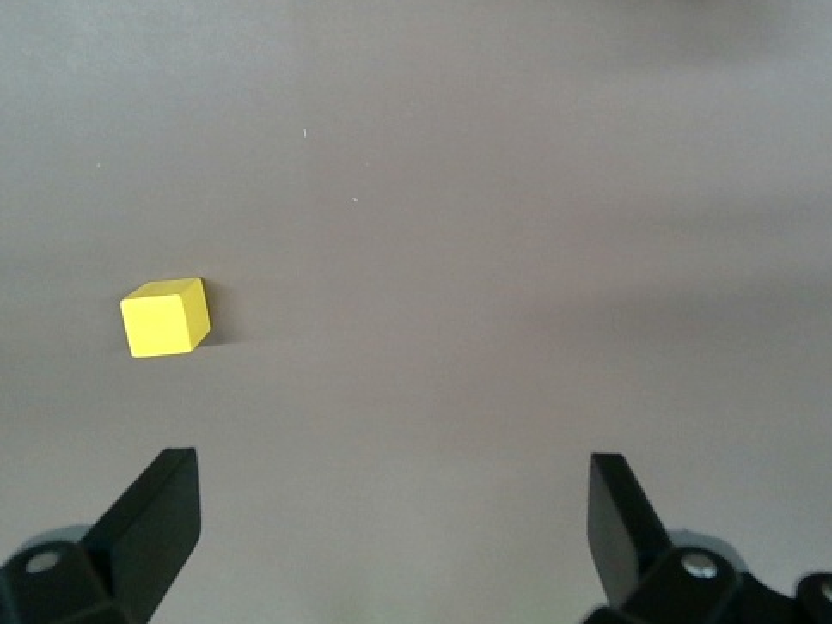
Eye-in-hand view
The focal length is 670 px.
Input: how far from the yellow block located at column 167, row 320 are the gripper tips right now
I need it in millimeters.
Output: Approximately 409 mm
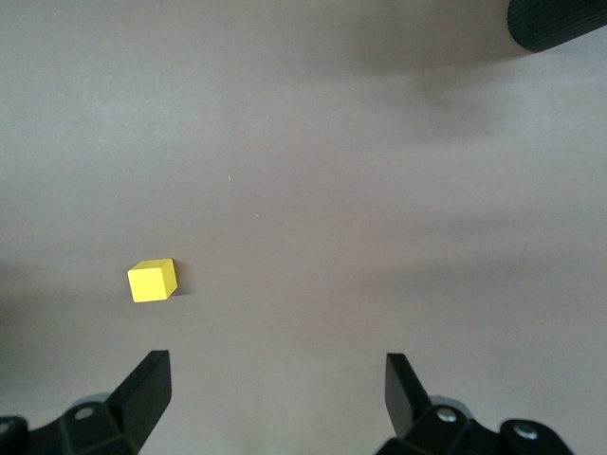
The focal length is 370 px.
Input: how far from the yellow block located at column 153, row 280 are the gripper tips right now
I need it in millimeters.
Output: Approximately 409 mm
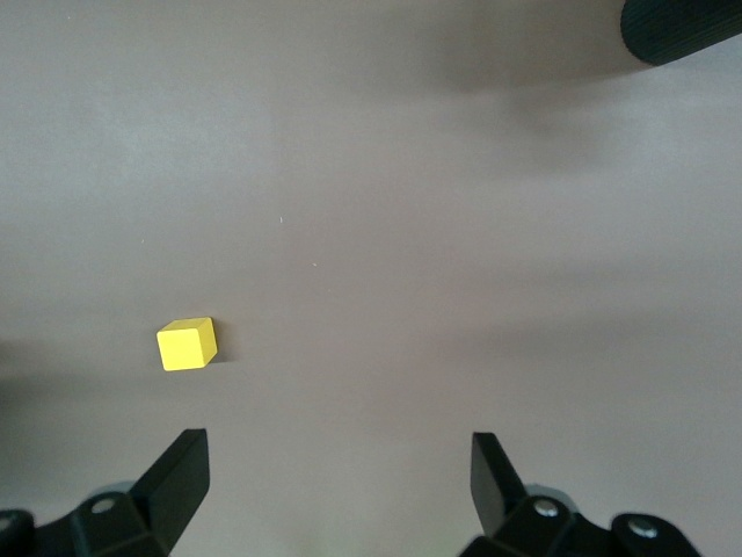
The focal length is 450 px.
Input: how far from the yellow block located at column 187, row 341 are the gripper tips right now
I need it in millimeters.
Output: Approximately 409 mm
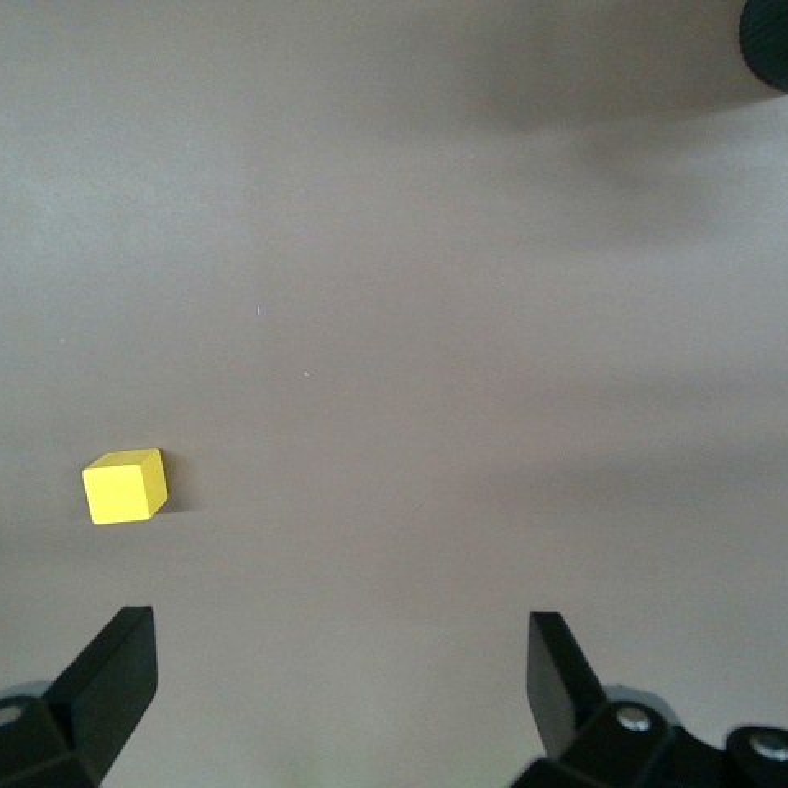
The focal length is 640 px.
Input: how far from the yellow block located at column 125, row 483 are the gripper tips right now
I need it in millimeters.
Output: Approximately 409 mm
